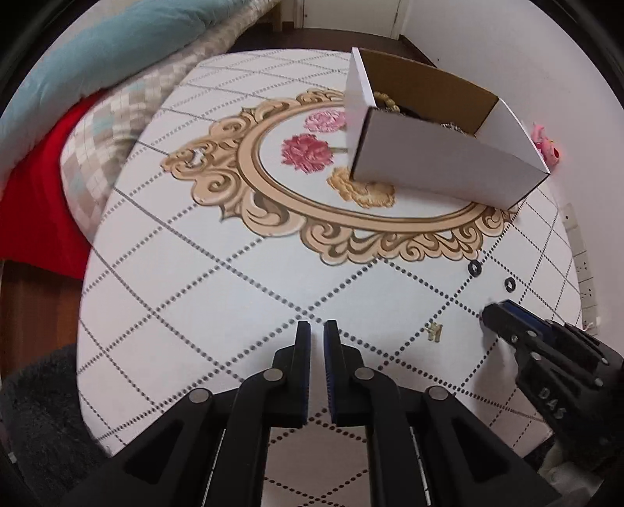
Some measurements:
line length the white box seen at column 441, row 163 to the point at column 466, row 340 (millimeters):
131
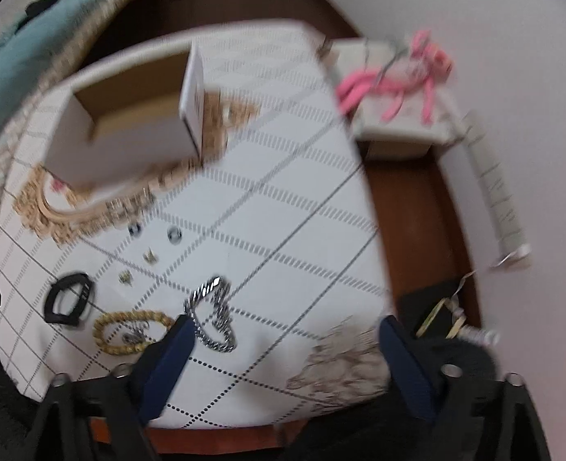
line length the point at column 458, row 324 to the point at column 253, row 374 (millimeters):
681
